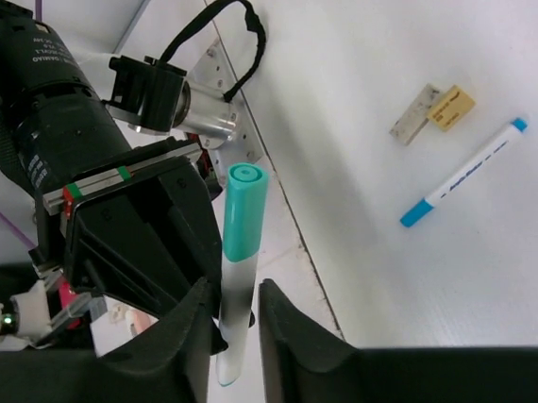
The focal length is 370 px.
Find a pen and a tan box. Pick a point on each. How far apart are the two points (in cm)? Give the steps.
Pen: pixel (247, 179), depth ~ 10.1 cm
Tan box: pixel (457, 103), depth ~ 30.9 cm
Difference in the image plane ~ 20.2 cm
Depth difference = 30.9 - 10.1 = 20.8 cm
Distance = sqrt(difference in the image plane**2 + depth difference**2) = sqrt(20.2**2 + 20.8**2) = 29.0 cm
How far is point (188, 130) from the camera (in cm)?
48.3
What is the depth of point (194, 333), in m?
0.093
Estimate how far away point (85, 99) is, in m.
0.199
